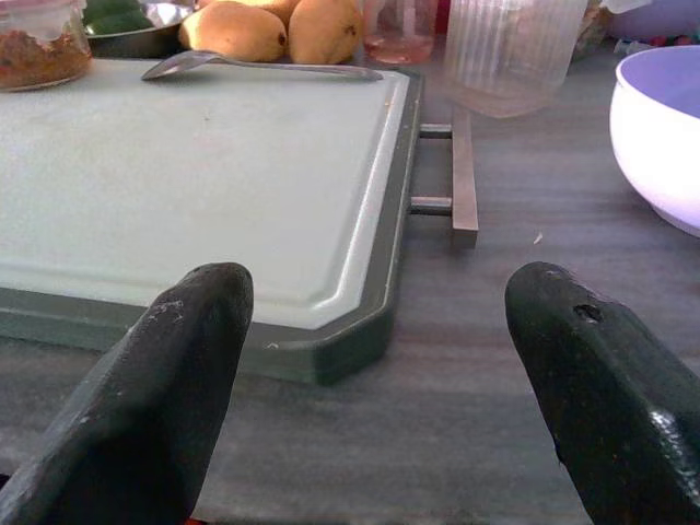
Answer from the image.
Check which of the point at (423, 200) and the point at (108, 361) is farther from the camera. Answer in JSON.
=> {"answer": "point at (423, 200)"}
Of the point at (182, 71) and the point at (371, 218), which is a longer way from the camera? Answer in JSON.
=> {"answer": "point at (182, 71)"}
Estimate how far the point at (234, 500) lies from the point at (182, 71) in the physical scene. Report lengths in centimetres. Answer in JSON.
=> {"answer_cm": 31.3}
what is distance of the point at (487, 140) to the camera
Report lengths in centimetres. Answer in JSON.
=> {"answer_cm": 28.3}
